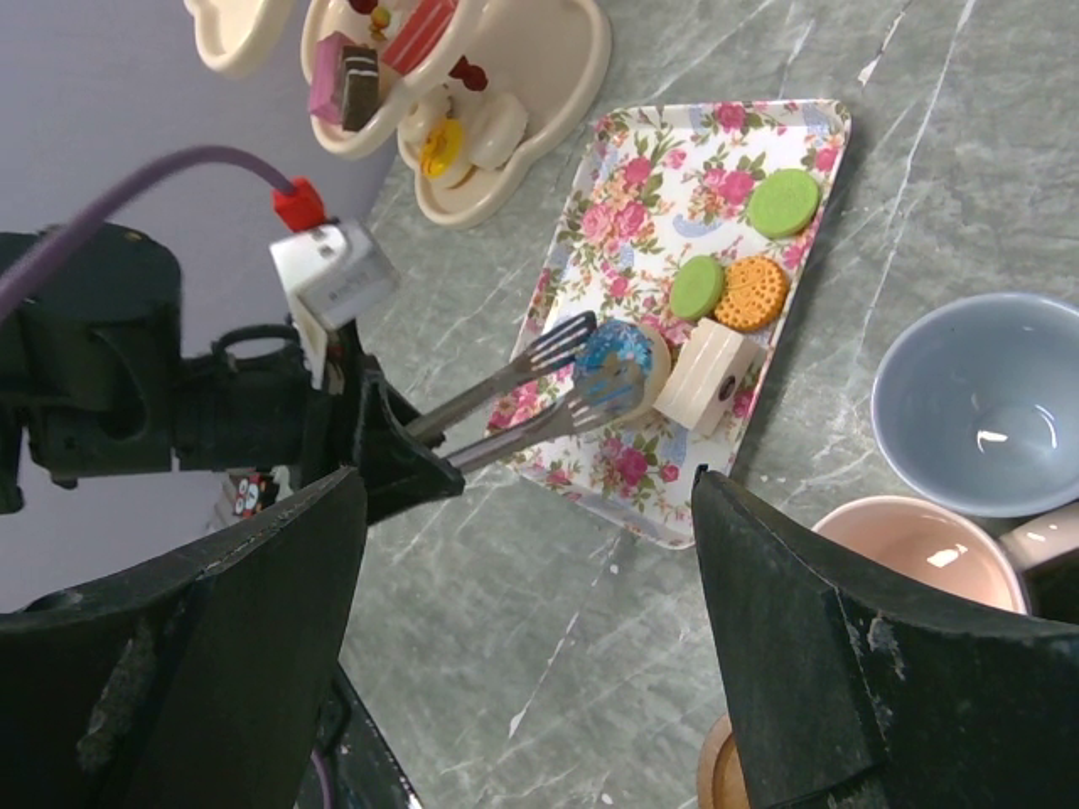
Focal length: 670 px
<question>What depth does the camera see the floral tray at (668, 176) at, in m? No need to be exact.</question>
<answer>0.49 m</answer>
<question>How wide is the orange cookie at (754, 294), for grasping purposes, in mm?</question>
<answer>39 mm</answer>
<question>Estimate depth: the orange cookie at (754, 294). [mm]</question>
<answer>412 mm</answer>
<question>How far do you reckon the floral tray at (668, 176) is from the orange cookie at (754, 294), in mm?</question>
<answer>134 mm</answer>
